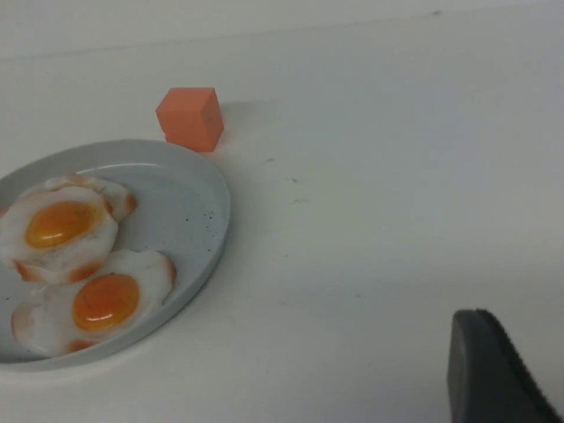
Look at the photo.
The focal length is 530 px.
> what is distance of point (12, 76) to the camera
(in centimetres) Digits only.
53.7
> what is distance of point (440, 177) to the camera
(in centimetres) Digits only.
34.7
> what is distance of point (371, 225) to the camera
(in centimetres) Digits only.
32.4
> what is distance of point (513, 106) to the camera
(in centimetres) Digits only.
39.4
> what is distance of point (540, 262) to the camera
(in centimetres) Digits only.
28.4
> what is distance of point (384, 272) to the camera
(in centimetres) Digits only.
29.5
